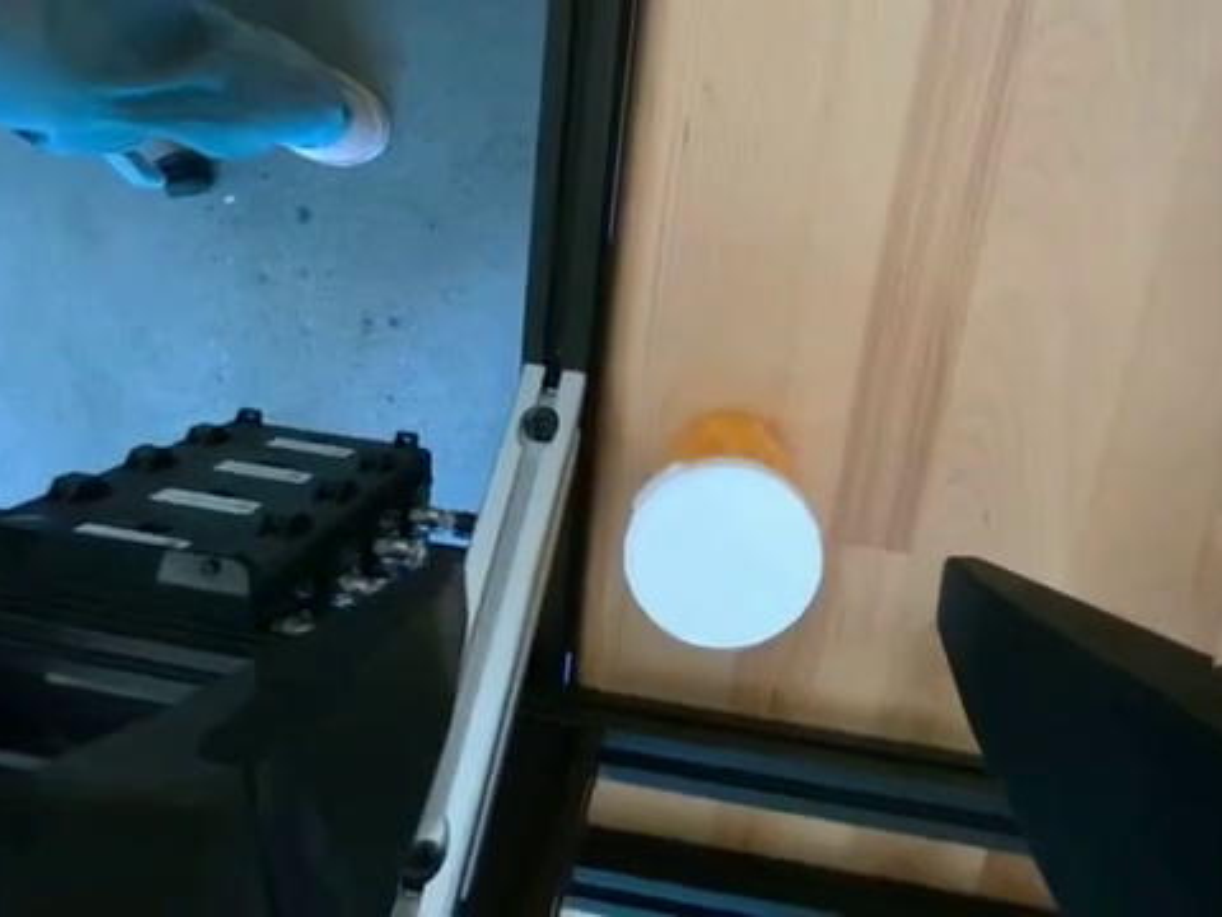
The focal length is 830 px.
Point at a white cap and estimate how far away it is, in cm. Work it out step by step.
Location: (724, 536)
Edges: (625, 554), (821, 554)
Size in pixels = 821 - 625 = 196 px
Real size ≈ 4.3 cm
Depth = focal length × real size / size in pixels = 830 × 4.3 / 196 = 18.2 cm
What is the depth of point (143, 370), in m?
1.16
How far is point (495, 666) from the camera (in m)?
0.20
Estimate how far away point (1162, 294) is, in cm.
21.6
